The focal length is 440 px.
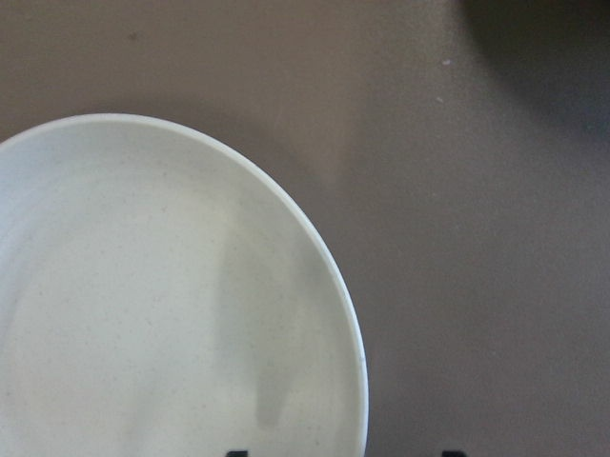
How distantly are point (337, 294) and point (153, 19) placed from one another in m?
0.14

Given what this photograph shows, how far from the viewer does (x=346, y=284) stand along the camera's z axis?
0.17m

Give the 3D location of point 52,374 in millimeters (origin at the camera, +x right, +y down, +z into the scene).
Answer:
(-111, 65, 192)

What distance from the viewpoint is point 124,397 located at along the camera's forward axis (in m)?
0.19

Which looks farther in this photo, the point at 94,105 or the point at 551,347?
the point at 94,105

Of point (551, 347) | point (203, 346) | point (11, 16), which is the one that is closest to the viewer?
point (551, 347)

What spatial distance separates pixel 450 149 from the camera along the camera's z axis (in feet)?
0.54

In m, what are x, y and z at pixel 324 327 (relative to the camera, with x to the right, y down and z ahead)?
(0.007, 0.037, 0.162)

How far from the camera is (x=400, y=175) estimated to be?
0.552 ft

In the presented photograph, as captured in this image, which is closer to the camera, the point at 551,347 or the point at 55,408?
the point at 551,347

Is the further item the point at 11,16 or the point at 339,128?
the point at 11,16

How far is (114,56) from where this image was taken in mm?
190

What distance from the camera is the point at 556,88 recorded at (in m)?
0.16

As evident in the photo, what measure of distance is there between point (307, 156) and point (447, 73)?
0.06m

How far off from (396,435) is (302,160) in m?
0.11

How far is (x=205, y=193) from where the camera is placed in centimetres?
17.7

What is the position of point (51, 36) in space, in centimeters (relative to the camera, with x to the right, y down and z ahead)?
(-11.4, -8.5, 19.6)

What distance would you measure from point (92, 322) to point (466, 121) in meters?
0.17

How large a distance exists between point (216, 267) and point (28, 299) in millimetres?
89

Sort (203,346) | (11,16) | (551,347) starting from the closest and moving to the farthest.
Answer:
1. (551,347)
2. (203,346)
3. (11,16)

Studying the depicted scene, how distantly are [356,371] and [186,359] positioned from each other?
7.2 centimetres

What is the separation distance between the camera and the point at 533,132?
0.16 meters

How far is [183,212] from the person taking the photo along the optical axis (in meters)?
0.18
